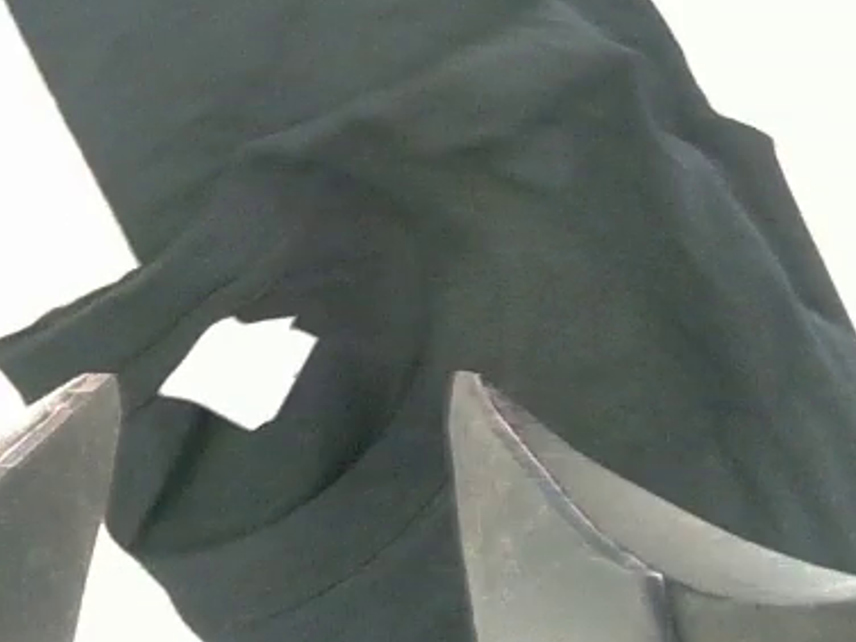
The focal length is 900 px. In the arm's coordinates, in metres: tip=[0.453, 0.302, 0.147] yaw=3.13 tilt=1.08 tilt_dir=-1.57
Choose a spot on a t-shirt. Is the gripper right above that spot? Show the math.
T-shirt: at (547, 196)
Going straight down, the gripper lands at: (306, 429)
Gap right in the picture: about 0.070 m
Gap up in the picture: about 0.067 m
Picture right, in the arm's axes = (cos(yaw), sin(yaw)) = (cos(3.13), sin(3.13)) = (-1.000, 0.012)
Picture up, in the arm's axes = (-sin(yaw), cos(yaw)) = (-0.012, -1.000)
Move = gap right * picture right + gap up * picture up = 0.070 * (-1.000, 0.012) + 0.067 * (-0.012, -1.000) = (-0.071, -0.066) m
Target = tip + move = (0.453, 0.302) + (-0.071, -0.066) = (0.382, 0.236) m
Length of the move = sqrt((-0.071)^2 + (-0.066)^2) = 0.097 m
Lined up (within 0.02 m)? 0.097 >= 0.02, so no
